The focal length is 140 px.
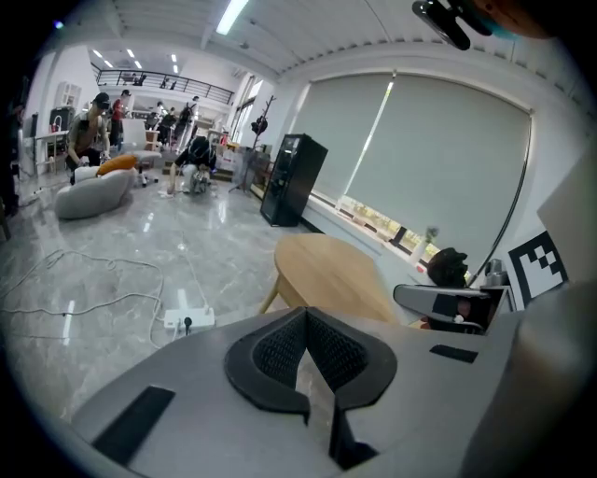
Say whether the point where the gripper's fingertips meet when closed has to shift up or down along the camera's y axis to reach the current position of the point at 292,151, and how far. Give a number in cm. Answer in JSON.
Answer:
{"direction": "up", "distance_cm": 94.6}

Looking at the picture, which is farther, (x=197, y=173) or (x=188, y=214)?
(x=197, y=173)

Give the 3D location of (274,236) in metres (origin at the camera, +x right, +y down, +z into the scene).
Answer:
(-0.285, -0.014, 1.441)

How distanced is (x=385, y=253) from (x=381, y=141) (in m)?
1.28

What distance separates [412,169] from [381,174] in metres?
0.34

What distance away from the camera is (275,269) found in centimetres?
101.7

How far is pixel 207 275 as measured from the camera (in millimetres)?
724

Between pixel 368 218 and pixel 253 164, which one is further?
pixel 253 164

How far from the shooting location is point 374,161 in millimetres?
1432

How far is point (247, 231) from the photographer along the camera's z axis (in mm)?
1335

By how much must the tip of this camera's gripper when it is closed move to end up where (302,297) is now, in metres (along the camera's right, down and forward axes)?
(-0.007, 0.076, 0.185)

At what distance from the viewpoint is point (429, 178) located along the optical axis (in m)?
1.05

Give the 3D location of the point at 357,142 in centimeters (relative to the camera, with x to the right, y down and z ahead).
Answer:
(71.0, -123.1, 154.8)

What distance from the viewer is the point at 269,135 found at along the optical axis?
2599 millimetres

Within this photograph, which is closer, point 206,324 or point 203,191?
point 206,324

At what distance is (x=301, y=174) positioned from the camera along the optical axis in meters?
1.44

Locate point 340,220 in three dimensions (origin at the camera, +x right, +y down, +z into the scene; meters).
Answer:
(0.445, -0.200, 1.593)

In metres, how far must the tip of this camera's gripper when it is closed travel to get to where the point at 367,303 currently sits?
0.32

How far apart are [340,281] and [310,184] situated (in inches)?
55.53

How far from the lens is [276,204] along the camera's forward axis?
5.023 feet

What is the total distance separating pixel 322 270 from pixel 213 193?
83.25 inches

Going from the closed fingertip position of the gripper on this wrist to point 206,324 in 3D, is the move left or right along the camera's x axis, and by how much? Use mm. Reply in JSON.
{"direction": "left", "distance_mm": 417}

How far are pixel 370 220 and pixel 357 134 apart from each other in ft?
3.74

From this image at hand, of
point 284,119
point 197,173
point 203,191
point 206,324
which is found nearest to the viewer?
point 206,324

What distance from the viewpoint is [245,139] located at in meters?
3.53

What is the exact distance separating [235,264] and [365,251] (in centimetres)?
122.6

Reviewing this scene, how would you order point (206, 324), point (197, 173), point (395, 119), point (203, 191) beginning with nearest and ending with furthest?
point (206, 324) → point (395, 119) → point (197, 173) → point (203, 191)
